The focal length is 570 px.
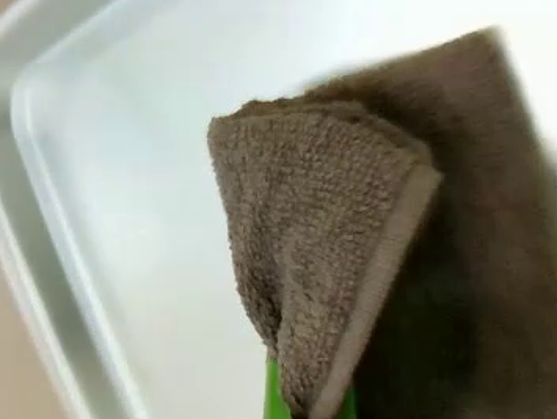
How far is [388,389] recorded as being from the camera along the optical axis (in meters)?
0.177

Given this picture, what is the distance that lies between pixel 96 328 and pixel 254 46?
173mm

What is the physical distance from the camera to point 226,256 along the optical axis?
226mm

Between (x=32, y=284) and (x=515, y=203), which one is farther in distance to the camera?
(x=32, y=284)

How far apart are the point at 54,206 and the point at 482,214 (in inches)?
8.12

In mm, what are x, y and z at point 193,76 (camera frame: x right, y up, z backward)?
(-31, 50, -209)

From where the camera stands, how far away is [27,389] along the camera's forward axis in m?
0.356

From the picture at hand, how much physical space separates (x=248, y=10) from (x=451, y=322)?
12.2cm

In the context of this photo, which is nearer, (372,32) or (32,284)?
(372,32)

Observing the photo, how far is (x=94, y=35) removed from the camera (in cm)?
22.6

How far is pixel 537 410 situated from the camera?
0.548 feet

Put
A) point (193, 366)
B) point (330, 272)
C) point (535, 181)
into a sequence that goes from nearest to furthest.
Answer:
point (330, 272)
point (535, 181)
point (193, 366)

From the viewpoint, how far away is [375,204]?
4.64 inches

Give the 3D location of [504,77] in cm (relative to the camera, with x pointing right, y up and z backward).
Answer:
(6.5, 3.7, -15.3)

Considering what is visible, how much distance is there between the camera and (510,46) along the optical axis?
0.151 meters

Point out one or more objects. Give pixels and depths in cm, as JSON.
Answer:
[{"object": "brown towel", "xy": [360, 245], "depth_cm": 11.9}]

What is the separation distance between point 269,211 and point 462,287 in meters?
0.073

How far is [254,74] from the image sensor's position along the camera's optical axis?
0.196 m
